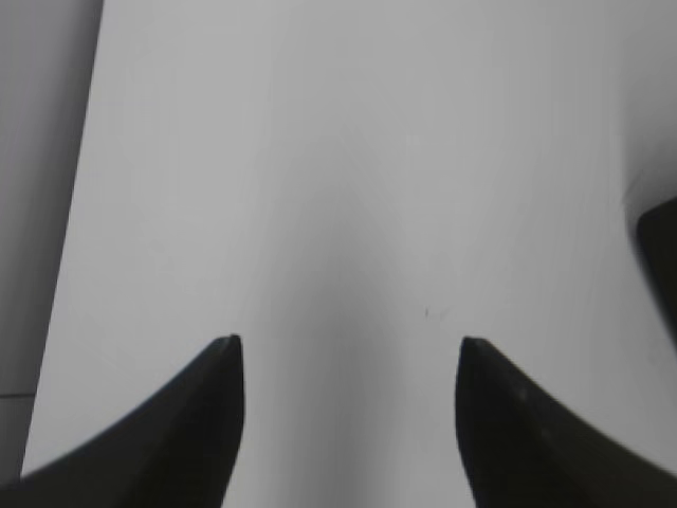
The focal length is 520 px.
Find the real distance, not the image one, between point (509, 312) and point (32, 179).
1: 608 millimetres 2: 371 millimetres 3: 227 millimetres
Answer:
2
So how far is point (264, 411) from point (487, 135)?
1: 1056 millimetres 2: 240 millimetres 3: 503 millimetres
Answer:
2
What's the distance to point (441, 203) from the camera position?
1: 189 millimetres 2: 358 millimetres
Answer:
2
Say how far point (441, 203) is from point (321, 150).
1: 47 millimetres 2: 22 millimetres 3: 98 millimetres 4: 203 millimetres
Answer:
3
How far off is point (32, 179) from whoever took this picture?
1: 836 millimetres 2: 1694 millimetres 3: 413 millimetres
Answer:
3
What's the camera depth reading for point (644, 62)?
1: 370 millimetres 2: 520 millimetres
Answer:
1
